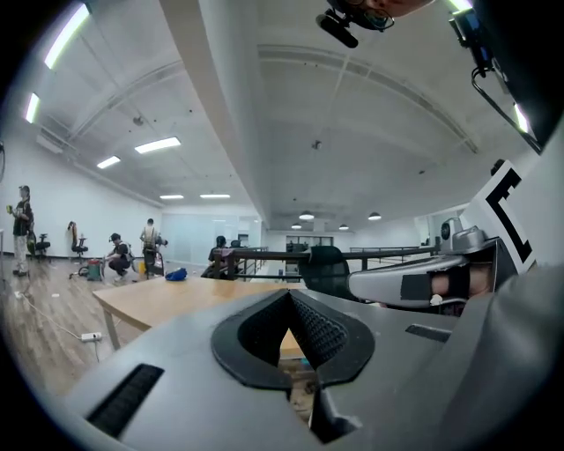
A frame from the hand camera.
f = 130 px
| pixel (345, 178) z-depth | 3.87 metres. |
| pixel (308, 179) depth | 4.12 metres. |
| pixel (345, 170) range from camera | 3.53 metres. |
